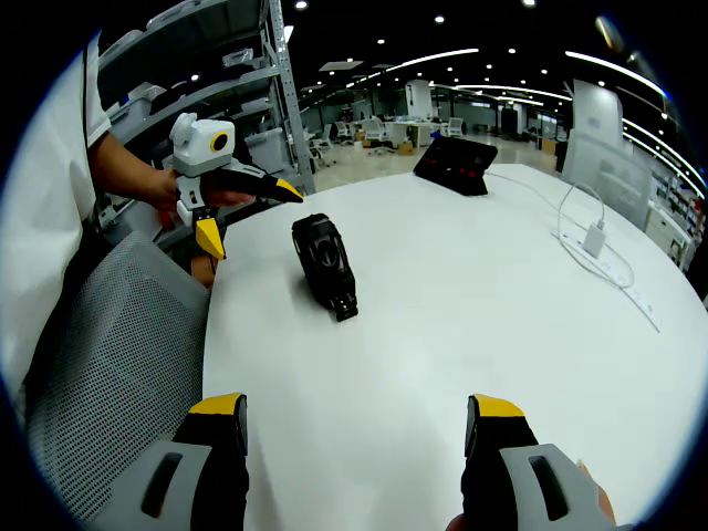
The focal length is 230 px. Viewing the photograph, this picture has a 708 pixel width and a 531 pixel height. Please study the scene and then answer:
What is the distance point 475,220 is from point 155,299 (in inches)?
19.39

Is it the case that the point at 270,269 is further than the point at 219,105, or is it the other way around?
the point at 219,105

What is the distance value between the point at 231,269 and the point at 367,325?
257 mm

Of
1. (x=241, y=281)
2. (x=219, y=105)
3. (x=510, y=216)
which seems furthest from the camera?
(x=219, y=105)

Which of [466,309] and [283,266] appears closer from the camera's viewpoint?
[466,309]

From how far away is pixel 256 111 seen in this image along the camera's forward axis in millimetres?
1531

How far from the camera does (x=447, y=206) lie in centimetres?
39.5

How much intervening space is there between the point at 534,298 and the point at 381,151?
4436 mm

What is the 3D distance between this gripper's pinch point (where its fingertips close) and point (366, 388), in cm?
5.8

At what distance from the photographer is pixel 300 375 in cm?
19.1

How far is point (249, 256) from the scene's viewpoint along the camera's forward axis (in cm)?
37.2

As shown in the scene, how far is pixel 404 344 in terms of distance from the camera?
20.3 cm

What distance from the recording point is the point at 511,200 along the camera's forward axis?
40.3cm

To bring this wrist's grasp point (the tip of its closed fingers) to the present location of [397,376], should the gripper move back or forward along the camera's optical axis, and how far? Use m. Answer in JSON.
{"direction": "forward", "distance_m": 0.056}

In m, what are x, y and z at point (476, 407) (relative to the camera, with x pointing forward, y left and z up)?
(0.089, -0.057, -0.060)

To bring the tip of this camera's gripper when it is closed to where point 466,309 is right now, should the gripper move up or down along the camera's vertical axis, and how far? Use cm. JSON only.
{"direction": "up", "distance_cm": 3.3}

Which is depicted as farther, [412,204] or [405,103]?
[405,103]

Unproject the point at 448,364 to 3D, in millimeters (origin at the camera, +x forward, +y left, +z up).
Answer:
(182, -79, -72)

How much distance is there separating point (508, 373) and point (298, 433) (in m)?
0.183

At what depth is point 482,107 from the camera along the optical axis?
3.845 m

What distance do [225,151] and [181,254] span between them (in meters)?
1.105

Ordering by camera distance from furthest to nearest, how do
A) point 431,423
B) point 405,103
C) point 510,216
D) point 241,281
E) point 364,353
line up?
point 405,103
point 510,216
point 241,281
point 364,353
point 431,423

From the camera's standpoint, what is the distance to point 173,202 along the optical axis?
23.2 cm

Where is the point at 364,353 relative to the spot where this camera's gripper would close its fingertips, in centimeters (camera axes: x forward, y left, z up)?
(7.6, -0.3, -0.3)

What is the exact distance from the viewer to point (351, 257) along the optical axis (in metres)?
0.308

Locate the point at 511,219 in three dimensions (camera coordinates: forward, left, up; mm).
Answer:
(345, -279, 111)

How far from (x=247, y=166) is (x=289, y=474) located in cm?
34.4
